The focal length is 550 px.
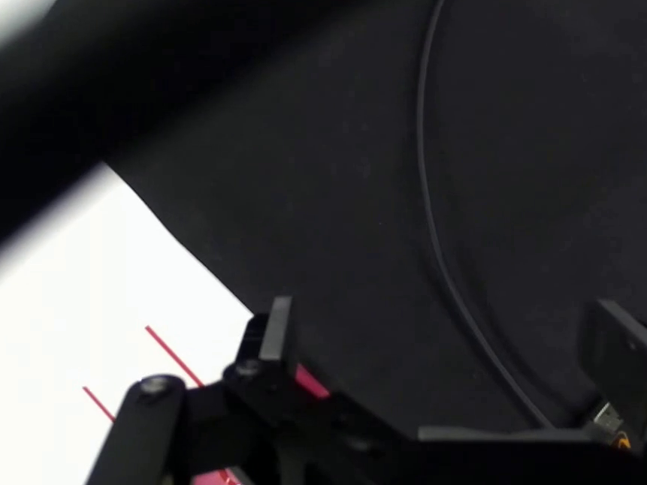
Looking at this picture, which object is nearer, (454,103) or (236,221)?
(454,103)

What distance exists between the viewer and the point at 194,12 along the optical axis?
225 millimetres

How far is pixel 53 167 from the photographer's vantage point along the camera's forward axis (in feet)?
0.85

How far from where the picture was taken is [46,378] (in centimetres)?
29.7

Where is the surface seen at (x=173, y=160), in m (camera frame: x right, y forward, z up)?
(-0.065, 0.243, 0.036)

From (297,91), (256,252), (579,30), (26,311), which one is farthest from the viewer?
(26,311)

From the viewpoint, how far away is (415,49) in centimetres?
20.9

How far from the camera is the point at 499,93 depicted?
20.6cm

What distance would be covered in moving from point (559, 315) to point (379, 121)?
0.358ft

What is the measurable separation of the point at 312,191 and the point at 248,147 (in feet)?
0.11

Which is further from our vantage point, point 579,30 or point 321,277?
point 321,277

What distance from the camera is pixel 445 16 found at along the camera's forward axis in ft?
0.67

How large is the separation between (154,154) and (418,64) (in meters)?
0.12

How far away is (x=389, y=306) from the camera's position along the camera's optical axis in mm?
238

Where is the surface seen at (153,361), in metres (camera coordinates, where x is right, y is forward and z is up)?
(-0.085, 0.278, -0.060)

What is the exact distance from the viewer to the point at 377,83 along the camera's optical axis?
215 mm

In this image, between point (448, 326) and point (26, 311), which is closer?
point (448, 326)

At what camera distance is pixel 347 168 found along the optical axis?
0.23m

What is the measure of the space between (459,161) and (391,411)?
0.391ft

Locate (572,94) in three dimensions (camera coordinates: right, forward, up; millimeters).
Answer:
(92, 201, 55)

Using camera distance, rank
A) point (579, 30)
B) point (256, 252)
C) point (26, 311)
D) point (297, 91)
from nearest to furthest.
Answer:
point (579, 30)
point (297, 91)
point (256, 252)
point (26, 311)

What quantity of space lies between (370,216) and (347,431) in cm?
14.3

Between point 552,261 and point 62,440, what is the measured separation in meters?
0.27
